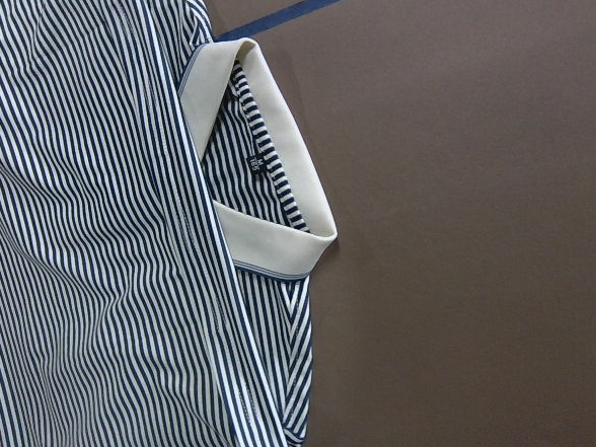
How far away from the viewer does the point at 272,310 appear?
1.136ft

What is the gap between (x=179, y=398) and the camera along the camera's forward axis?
35.0cm

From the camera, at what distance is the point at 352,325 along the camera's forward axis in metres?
0.335

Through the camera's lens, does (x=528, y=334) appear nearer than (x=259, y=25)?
Yes

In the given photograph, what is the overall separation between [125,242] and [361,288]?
192 mm

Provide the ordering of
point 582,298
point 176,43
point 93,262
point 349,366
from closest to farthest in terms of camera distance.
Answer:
point 582,298, point 349,366, point 176,43, point 93,262

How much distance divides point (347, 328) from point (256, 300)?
7.0 cm

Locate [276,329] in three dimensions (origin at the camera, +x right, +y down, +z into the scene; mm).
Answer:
(-16, 79, 346)

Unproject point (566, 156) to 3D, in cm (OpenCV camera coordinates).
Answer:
(16.8, -4.2, 29.6)

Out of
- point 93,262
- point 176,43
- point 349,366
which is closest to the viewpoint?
point 349,366

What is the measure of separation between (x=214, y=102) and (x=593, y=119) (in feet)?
0.833

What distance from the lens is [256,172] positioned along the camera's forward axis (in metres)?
0.345

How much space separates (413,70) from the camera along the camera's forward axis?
12.65 inches

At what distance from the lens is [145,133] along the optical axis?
0.362 metres

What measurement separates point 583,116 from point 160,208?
0.974 ft

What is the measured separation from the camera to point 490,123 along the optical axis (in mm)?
308

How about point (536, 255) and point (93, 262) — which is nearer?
point (536, 255)

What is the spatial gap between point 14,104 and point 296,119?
0.824 ft

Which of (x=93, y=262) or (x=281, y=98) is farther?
(x=93, y=262)

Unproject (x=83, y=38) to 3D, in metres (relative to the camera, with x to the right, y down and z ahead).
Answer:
(-0.175, -0.152, 0.382)

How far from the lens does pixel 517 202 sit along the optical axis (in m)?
0.304

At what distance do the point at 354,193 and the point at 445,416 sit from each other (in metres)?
0.164

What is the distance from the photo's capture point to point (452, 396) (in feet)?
1.037
